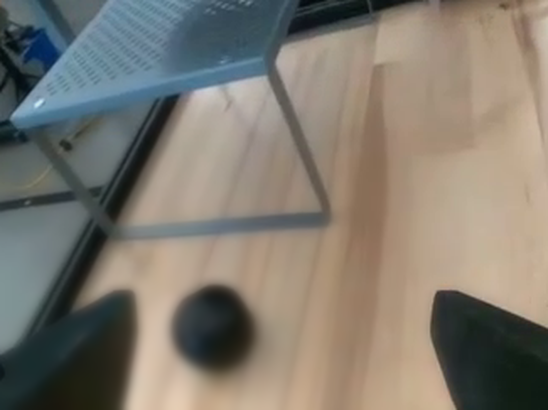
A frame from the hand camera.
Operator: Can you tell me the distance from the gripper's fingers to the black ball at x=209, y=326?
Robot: 252 mm
